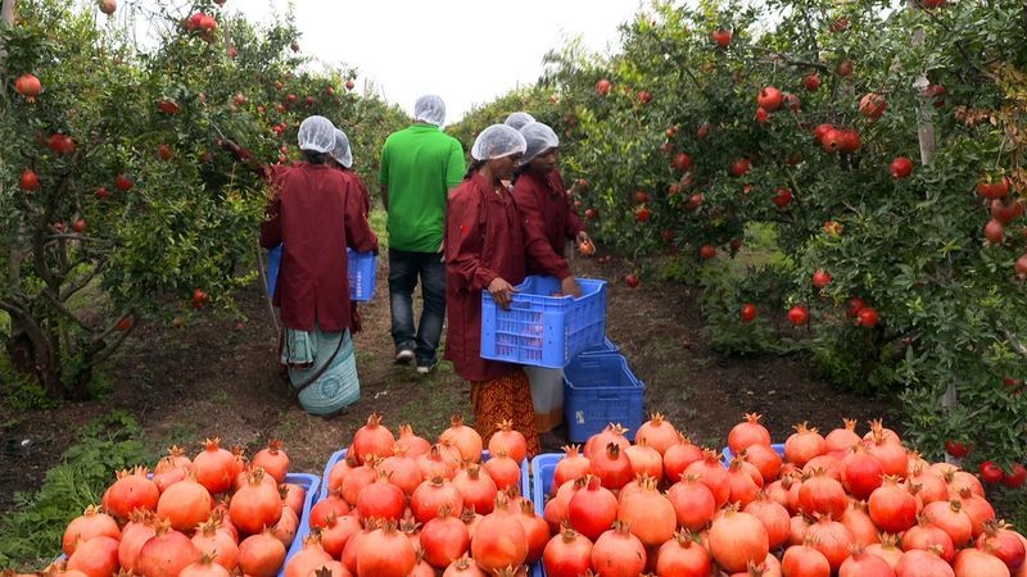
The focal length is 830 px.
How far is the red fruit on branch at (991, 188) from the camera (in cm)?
330.5
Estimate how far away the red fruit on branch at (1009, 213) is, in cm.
339.3
